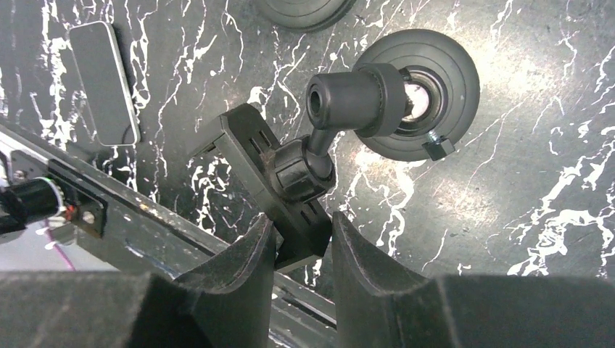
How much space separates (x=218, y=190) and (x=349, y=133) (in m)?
0.178

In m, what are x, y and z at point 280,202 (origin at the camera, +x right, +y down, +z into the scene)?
(-0.011, 0.010, 0.123)

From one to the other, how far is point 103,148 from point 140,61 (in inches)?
5.73

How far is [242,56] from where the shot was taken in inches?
12.80

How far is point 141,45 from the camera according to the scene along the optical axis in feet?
1.193

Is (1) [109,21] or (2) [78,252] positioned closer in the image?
(1) [109,21]

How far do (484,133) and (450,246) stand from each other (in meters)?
0.113

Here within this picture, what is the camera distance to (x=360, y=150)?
1.020 feet

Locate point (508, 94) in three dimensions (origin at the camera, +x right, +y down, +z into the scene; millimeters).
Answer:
(165, -68, 255)

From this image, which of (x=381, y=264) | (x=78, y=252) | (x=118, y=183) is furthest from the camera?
(x=78, y=252)

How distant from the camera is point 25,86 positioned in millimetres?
453

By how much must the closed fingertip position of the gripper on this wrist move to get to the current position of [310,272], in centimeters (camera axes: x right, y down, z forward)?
(0.4, 9.4, 22.5)

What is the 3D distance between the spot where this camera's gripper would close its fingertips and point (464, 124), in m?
0.196

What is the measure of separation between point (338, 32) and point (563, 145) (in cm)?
21.2

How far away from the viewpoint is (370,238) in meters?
0.334

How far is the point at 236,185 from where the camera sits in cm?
37.4

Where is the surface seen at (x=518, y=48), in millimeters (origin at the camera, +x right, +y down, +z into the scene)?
(166, -102, 244)

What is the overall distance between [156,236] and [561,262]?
0.480 m

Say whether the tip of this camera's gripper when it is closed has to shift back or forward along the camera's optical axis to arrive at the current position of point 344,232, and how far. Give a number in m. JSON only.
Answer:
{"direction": "back", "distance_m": 0.037}

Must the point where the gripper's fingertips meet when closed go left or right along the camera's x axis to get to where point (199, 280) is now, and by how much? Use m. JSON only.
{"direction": "left", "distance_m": 0.023}

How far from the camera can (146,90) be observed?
0.380 meters

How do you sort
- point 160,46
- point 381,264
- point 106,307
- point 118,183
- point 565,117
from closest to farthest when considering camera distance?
point 106,307 → point 381,264 → point 565,117 → point 160,46 → point 118,183

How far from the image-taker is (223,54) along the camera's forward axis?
332mm

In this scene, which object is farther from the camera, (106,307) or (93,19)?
(93,19)

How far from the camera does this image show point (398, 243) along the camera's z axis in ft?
1.067

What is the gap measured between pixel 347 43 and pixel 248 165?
214mm

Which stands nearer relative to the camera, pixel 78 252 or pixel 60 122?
pixel 60 122
